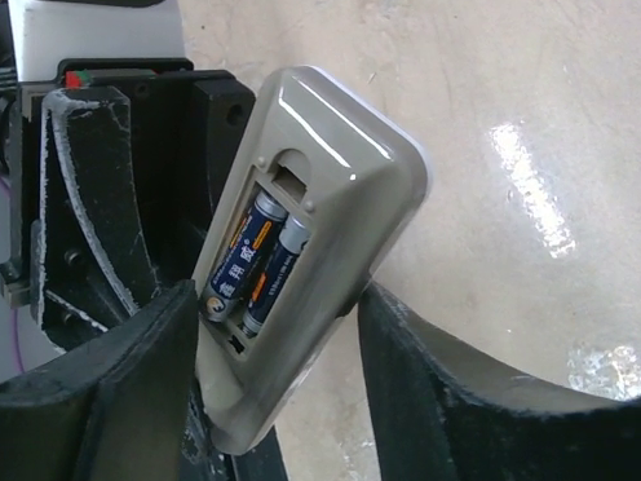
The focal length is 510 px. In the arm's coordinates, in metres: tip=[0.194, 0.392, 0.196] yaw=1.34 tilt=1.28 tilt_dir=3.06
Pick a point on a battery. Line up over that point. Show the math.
Battery: pixel (262, 221)
Going straight down, the gripper lands at: (278, 290)
Gap right in the image ≈ 0.007 m (as if seen from straight overhead; perspective puts the point's pixel left of the landing spot)
Gap up in the image ≈ 0.012 m
Image right, in the arm's axes = (cos(yaw), sin(yaw)) = (cos(1.34), sin(1.34)) = (0.229, 0.973)
Image up, in the arm's axes = (-sin(yaw), cos(yaw)) = (-0.973, 0.229)
Move = gap right · image right + gap up · image up = 0.007 · (0.229, 0.973) + 0.012 · (-0.973, 0.229) = (-0.010, 0.010) m
New position = tip + move = (0.194, 0.392) + (-0.010, 0.010) = (0.184, 0.402) m
Length of the move = √((-0.010)² + 0.010²) = 0.014 m
Lined up before the move (within 0.02 m)? 0.014 < 0.02, so yes
